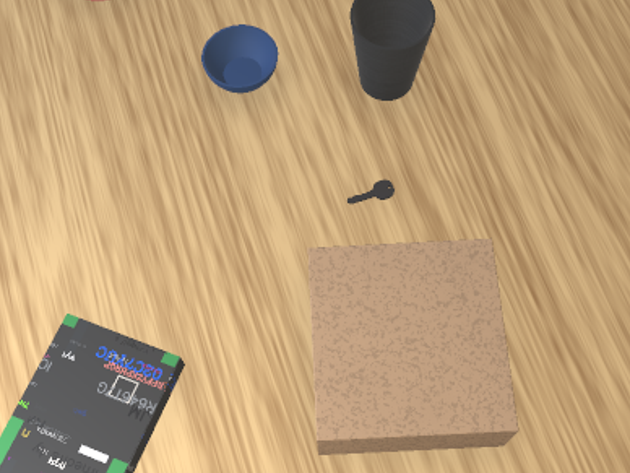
[request] Find the depth of the surface at column 85, row 88. Report lengths in centimeters. Leave out the unit.
[reply] 96.7
[request] For the bowl at column 239, row 57 and the box at column 409, row 348, whose distance to the camera is larger?
[reply] bowl
[request] Along the viewing direction, how far away is the book at column 81, row 426 (centimeters)? Leave out the unit.
[reply] 75.5
